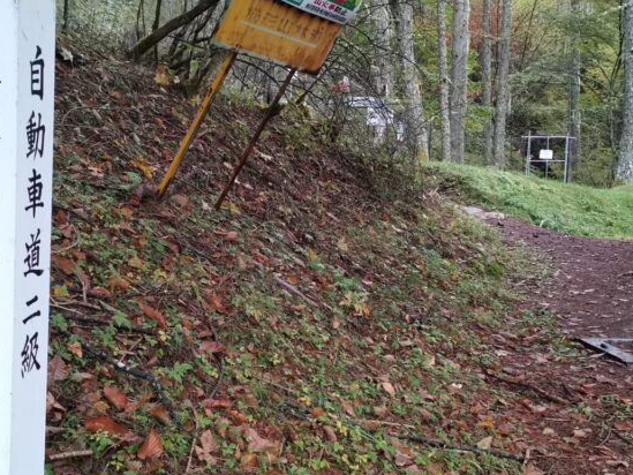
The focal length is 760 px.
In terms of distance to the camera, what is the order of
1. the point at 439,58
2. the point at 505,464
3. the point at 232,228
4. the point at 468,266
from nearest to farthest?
the point at 505,464, the point at 232,228, the point at 468,266, the point at 439,58

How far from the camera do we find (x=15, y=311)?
2121 millimetres

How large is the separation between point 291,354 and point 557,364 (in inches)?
124

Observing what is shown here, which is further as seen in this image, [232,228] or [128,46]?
[128,46]

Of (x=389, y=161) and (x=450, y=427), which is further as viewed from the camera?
(x=389, y=161)

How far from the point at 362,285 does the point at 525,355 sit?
1.68m

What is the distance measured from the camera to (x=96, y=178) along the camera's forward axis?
19.5ft

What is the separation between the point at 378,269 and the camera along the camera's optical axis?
8.02 m

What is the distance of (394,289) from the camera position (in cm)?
765

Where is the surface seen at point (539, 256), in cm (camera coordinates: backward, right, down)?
(-1282, 371, 34)

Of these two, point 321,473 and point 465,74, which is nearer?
point 321,473

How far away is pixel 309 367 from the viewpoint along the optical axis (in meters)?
5.04

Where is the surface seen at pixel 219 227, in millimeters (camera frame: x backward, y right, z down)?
(-6430, -819, -76)

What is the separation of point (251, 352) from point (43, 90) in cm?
278

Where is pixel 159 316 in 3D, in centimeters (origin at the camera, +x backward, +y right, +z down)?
(-444, -92, 47)

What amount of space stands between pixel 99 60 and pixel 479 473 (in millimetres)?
5968

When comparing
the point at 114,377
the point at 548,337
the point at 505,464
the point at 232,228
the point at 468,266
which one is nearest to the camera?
the point at 114,377

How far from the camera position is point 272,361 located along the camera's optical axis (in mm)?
4783

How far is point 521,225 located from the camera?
16119 millimetres

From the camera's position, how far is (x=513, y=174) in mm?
21285

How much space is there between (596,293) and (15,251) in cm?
950

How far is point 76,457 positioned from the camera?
3191 mm

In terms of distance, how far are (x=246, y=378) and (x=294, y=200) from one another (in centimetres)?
418
